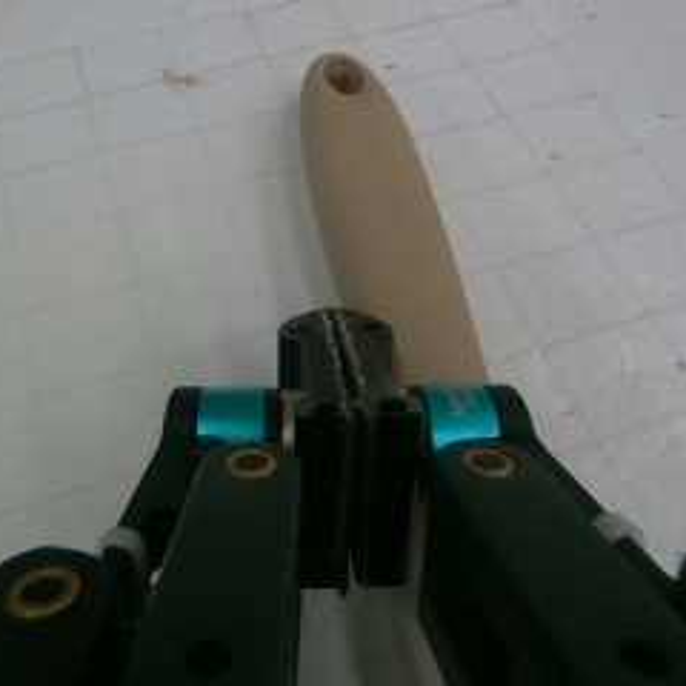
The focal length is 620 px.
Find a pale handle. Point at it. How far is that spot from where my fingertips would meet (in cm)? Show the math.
Where the fingertips would meet: at (314, 378), depth ≈ 11.2 cm
Pale handle: at (390, 255), depth ≈ 9.9 cm
Forward = object depth - fingertip depth = 9.9 - 11.2 = -1.3 cm
Right of the fingertips ≈ 1.1 cm
Down from the fingertips ≈ -2.0 cm
Straight-line distance = √(forward² + right² + down²) = √((-1.3)² + 1.1² + (-2.0)²) = 2.6 cm
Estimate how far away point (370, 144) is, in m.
0.112
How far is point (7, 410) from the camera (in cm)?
11.6
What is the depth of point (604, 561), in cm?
5.3
